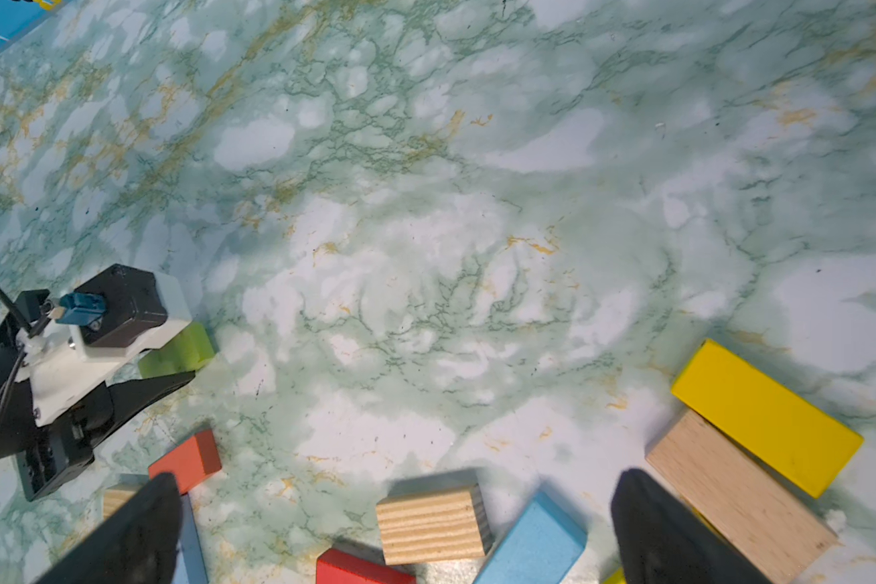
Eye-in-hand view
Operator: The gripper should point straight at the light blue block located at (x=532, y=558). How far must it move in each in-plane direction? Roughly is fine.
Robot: right: 7 cm / down: 13 cm
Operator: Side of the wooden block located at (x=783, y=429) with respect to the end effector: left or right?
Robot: right
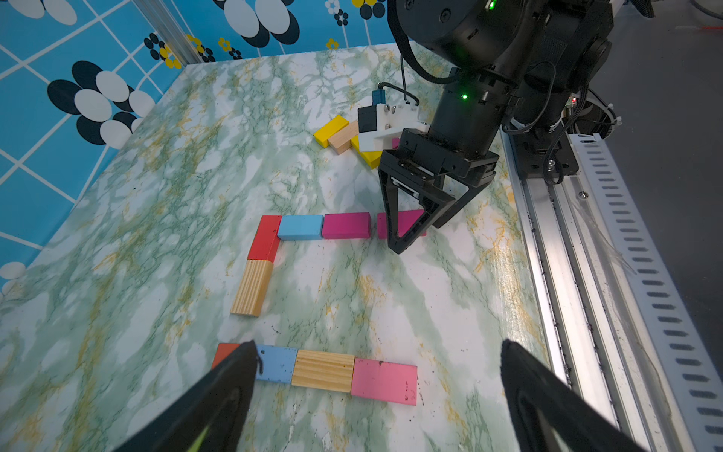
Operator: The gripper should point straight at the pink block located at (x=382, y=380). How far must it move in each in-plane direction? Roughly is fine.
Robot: right: 1 cm / down: 15 cm
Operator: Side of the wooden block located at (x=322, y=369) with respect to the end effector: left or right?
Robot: left
